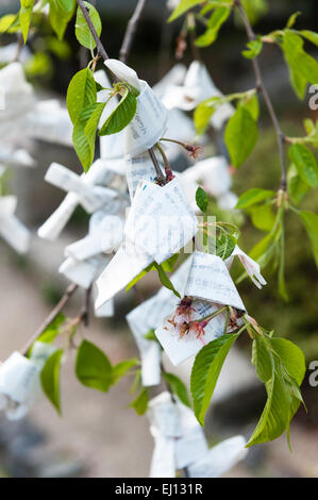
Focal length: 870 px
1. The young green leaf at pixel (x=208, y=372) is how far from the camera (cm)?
51.8 cm
